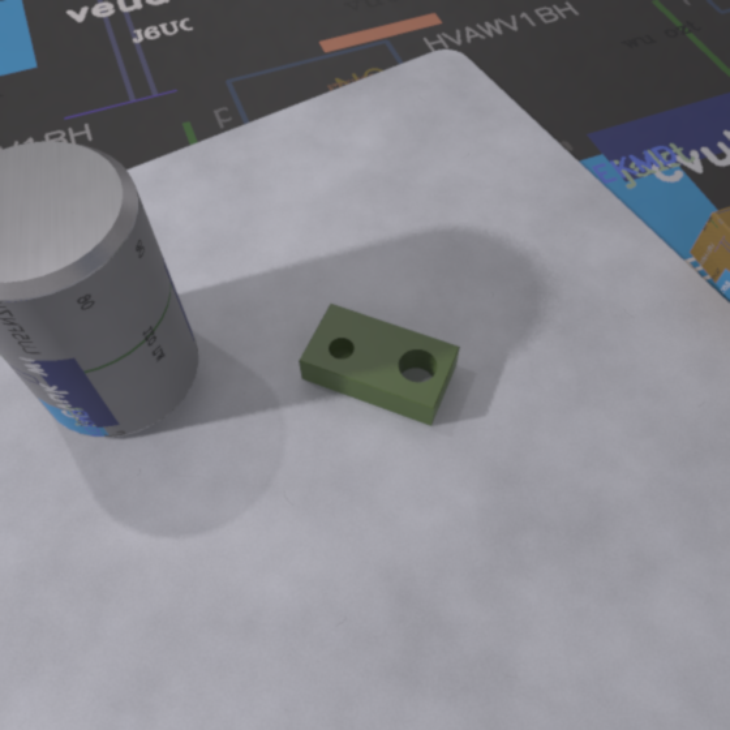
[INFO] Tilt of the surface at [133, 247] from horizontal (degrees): 90
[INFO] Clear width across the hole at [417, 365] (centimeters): 2
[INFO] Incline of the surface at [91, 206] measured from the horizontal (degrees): 0
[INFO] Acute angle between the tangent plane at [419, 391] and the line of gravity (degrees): 90
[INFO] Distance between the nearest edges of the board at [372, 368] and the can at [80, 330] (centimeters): 5
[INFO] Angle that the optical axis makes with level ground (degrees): 58
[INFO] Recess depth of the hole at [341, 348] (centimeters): 1
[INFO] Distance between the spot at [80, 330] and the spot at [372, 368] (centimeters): 12
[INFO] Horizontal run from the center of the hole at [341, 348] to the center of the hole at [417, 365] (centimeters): 4
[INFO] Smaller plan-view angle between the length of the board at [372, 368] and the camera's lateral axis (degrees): 23
